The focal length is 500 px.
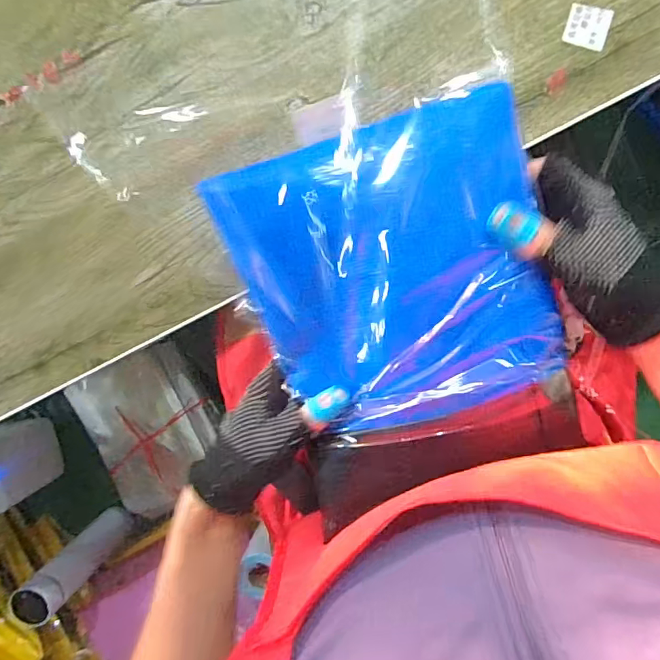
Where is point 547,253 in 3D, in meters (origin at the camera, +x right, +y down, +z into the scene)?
(0.124, -0.044, 0.269)

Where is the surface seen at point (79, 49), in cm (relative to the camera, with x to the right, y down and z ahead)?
(-19.1, -21.7, 40.1)

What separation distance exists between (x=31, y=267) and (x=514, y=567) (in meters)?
0.422

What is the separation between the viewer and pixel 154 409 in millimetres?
905

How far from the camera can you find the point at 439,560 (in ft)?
0.746

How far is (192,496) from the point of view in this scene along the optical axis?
35.3 centimetres

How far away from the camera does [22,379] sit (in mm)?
454

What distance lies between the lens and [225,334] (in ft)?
1.516

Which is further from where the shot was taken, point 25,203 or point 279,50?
point 25,203

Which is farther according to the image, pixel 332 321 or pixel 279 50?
pixel 279 50

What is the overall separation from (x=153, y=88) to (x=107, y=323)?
19.1cm

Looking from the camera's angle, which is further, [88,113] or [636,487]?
[88,113]

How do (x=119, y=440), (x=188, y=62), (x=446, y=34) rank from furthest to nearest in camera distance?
(x=119, y=440) → (x=188, y=62) → (x=446, y=34)

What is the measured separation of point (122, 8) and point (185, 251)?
187mm

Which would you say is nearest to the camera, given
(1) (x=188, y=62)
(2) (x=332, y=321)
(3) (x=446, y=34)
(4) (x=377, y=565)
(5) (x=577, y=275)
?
(4) (x=377, y=565)

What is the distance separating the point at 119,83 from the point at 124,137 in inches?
1.63

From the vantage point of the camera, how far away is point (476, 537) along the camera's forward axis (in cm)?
23.0

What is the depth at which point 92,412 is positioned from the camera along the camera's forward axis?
920mm

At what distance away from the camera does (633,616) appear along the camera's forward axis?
18.2 cm

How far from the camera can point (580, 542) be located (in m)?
0.213

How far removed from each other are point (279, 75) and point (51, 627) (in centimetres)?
90.5

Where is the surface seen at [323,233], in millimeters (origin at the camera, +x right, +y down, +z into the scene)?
(-2, -58, 298)

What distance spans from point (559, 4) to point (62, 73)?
14.93 inches
